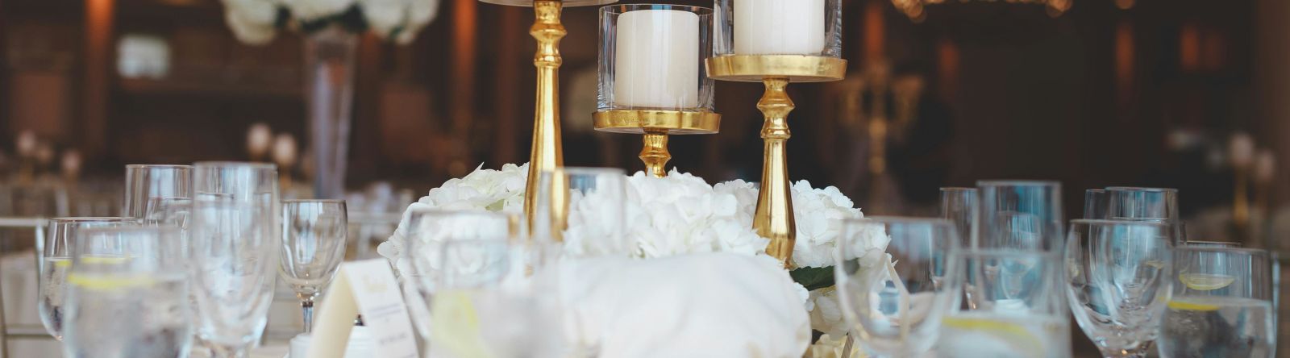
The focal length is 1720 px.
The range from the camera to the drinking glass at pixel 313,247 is 1.69 meters.
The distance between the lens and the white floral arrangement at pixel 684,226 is 1.61 meters.
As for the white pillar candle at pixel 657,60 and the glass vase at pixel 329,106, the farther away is the glass vase.
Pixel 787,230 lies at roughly 1.68 meters from the camera.
